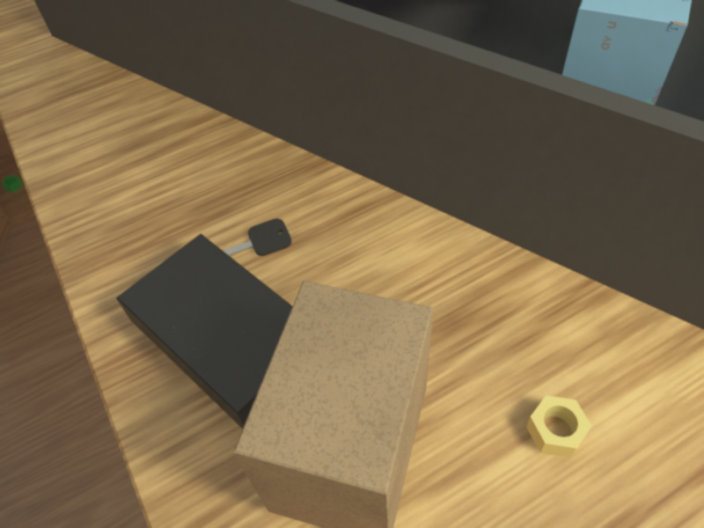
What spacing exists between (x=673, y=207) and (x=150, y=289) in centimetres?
28.3

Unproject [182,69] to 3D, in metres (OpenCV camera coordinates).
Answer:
(-0.131, -0.151, 0.482)

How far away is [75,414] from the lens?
123.7 centimetres

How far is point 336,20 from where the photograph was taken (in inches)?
13.85

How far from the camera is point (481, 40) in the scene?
0.524 meters

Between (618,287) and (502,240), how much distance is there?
0.074 metres

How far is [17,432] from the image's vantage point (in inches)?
48.12

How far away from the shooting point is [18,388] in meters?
1.280

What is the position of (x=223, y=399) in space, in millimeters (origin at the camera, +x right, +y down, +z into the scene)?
(-65, 68, 316)

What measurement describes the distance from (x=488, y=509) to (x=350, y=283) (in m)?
0.152

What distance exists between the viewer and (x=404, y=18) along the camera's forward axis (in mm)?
551

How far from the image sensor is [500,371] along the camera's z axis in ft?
1.131

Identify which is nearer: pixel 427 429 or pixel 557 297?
pixel 427 429

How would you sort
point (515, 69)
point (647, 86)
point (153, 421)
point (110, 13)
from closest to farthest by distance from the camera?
point (515, 69) < point (153, 421) < point (647, 86) < point (110, 13)

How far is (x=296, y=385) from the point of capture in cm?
25.5

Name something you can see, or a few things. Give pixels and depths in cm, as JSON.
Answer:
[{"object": "key", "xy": [265, 238], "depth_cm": 40.8}]

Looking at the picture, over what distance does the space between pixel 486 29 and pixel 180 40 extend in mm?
255

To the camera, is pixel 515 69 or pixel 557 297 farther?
pixel 557 297
